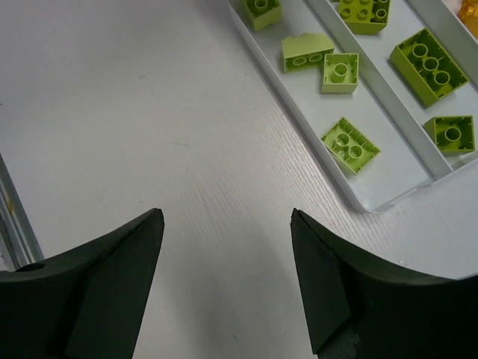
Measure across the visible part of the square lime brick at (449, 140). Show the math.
True size ≈ 3.5 cm
Opposite edges: (448, 116), (450, 155)
Size in the image = √((450 − 448)² + (155 − 116)²) = 39 px
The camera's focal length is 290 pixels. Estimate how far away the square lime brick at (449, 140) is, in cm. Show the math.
Depth = focal length × true size / size in the image = 290 × 3.5 / 39 = 26.0 cm
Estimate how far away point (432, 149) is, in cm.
25.2
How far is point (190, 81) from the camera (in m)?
0.327
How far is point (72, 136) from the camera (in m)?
0.345
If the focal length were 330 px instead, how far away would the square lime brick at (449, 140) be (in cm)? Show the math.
Depth = focal length × true size / size in the image = 330 × 3.5 / 39 = 29.6 cm
